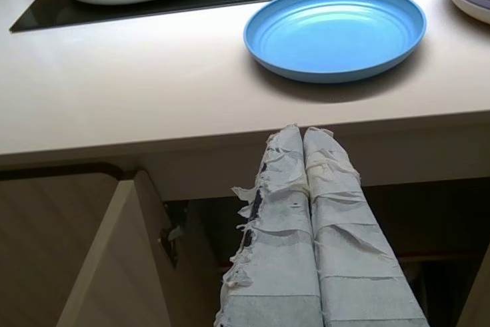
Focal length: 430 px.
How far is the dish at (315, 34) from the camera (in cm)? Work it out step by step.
True size ≈ 19.6 cm
Edge pixels: (243, 34), (424, 34)
Size in the image = 424 − 243 = 181 px
Depth = focal length × true size / size in the image = 430 × 19.6 / 181 = 46.6 cm
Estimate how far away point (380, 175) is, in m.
0.448
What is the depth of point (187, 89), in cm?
46.8
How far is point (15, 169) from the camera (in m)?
0.451
